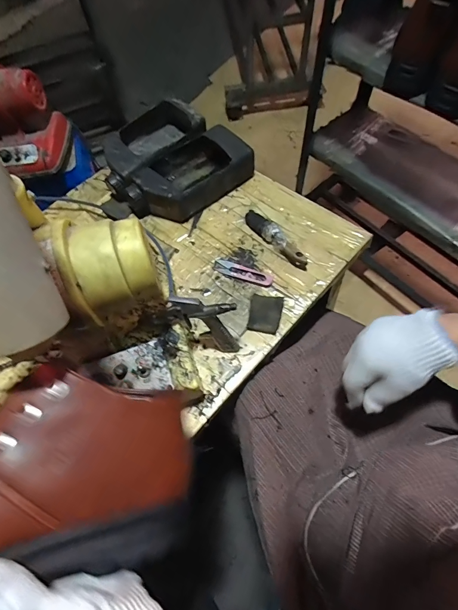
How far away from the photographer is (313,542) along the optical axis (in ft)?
1.281

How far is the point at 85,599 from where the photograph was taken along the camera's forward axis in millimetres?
231

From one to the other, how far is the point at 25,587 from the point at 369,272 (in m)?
1.104

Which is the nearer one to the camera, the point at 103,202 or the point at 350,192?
the point at 103,202

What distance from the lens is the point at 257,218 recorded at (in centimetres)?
61.0

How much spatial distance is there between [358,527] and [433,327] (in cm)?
23.0

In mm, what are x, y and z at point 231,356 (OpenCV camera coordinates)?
(3, 74, 501)

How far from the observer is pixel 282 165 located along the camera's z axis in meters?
1.526

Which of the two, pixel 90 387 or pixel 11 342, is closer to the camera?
pixel 11 342

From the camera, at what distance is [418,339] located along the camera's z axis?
357mm

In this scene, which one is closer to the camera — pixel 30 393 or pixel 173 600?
pixel 30 393

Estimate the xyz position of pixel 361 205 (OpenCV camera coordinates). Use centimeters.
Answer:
(46.7, -35.1, 122.1)

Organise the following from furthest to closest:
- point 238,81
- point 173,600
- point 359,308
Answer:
1. point 238,81
2. point 359,308
3. point 173,600

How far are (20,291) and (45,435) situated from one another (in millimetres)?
109

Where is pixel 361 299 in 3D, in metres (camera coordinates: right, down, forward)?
(0.426, -0.018, 1.120)

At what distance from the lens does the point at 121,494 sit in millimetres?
264

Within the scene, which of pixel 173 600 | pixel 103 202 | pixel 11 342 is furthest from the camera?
pixel 173 600

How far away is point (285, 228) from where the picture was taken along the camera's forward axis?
1.995ft

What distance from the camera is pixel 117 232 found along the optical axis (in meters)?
0.360

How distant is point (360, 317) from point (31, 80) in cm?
109.7

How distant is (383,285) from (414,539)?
0.916 meters

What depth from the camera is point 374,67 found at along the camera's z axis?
688 mm

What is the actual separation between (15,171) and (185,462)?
928mm
